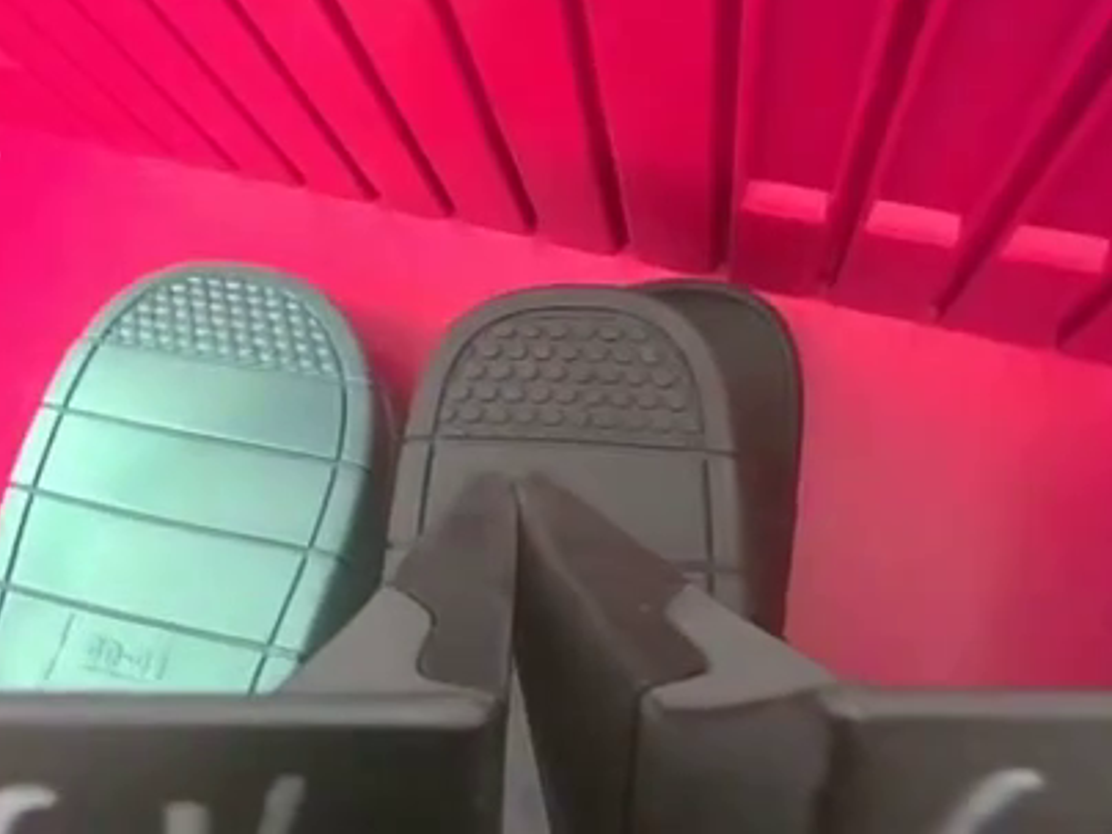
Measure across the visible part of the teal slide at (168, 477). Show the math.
True size ≈ 10.1 cm
Edge pixels: (12, 476), (375, 480)
Size in pixels = √((375 - 12)² + (480 - 476)²) = 363 px
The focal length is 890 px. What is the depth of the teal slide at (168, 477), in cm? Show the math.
Depth = focal length × true size / size in pixels = 890 × 10.1 / 363 = 24.8 cm
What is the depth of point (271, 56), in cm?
25.8
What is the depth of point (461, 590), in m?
0.07
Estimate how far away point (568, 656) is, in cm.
7.8
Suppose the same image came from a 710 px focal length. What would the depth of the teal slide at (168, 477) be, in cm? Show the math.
Depth = focal length × true size / size in pixels = 710 × 10.1 / 363 = 19.8 cm
